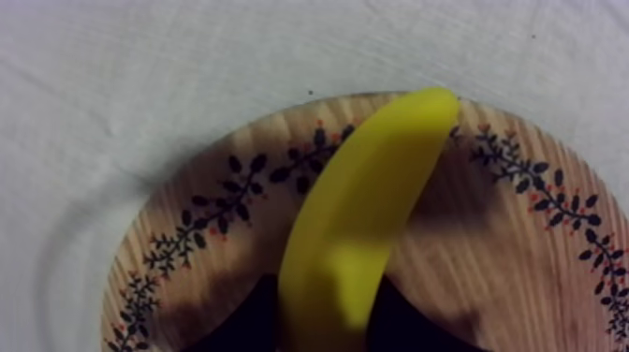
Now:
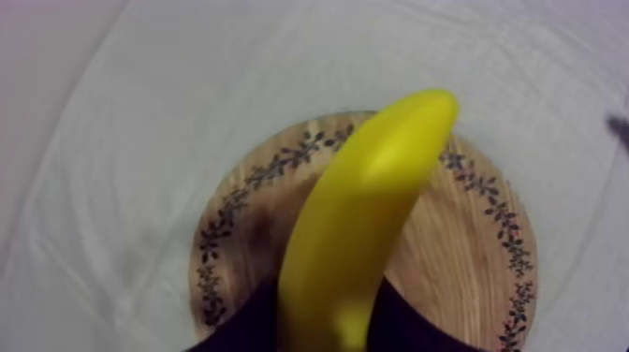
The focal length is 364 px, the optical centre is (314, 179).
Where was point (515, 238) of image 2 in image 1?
[619, 288]
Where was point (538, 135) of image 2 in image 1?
out of view
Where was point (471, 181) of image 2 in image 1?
[558, 208]
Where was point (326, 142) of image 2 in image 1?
[273, 174]
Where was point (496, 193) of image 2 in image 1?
[597, 222]
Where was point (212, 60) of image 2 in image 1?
[73, 53]
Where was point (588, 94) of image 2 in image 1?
out of view
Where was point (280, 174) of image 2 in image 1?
[200, 244]
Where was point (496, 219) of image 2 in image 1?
[595, 265]
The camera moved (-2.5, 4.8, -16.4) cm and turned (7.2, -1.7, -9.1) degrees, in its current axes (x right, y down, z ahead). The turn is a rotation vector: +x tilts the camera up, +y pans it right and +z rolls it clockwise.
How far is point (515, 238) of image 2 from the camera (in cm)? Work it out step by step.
Match in image 1: (619, 288)
Lens distortion: too large to triangulate
Depth: about 28.5 cm
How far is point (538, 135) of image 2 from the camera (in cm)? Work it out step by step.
Match in image 1: out of view, so can't triangulate
Depth: about 30.2 cm
